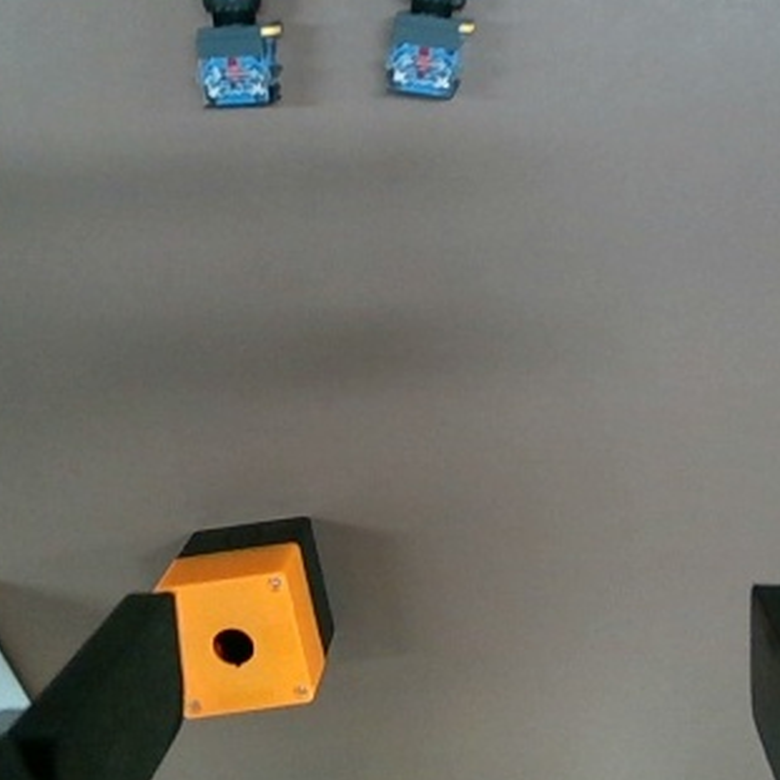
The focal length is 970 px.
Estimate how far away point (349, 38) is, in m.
0.506
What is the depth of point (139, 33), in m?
0.504
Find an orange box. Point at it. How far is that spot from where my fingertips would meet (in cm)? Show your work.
Where the fingertips would meet: at (466, 605), depth ≈ 16.4 cm
Orange box: at (249, 580), depth ≈ 50.5 cm
Ahead = object depth - fingertip depth = 50.5 - 16.4 = 34.1 cm
Right of the fingertips ≈ -13.6 cm
Down from the fingertips ≈ 11.2 cm
Total distance = √(ahead² + right² + down²) = √(34.1² + (-13.6)² + 11.2²) = 38.4 cm
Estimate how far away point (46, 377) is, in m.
0.545
